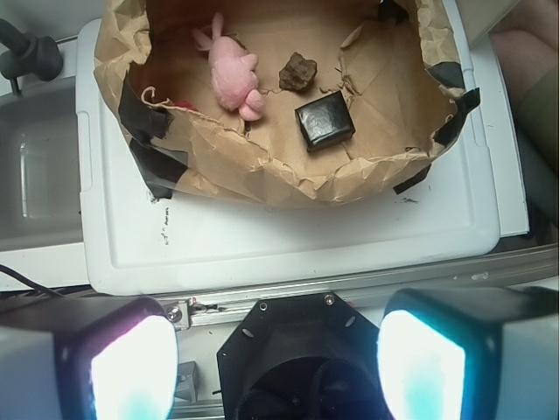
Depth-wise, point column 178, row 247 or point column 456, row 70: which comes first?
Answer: point column 456, row 70
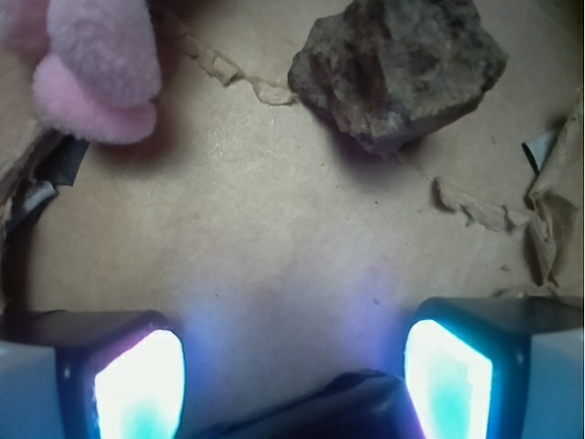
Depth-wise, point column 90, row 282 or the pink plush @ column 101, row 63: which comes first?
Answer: pink plush @ column 101, row 63
